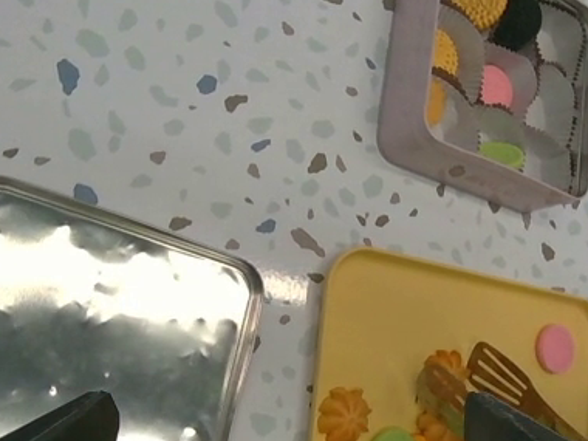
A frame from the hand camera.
How far to the left or right of where the gripper is pointing is the pink disc at <553, 347>?
Right: 21.9 cm
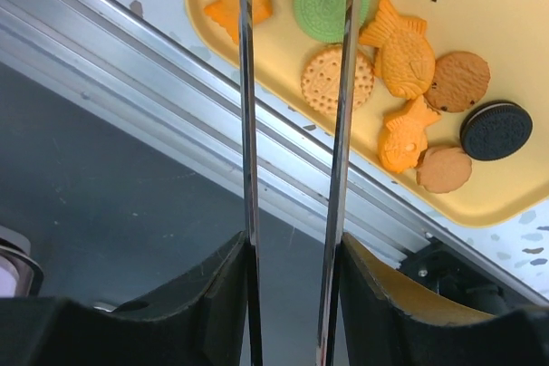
How far to the left or right of where the gripper is pointing is the black sandwich cookie at <496, 129>?
Right: 14.0 cm
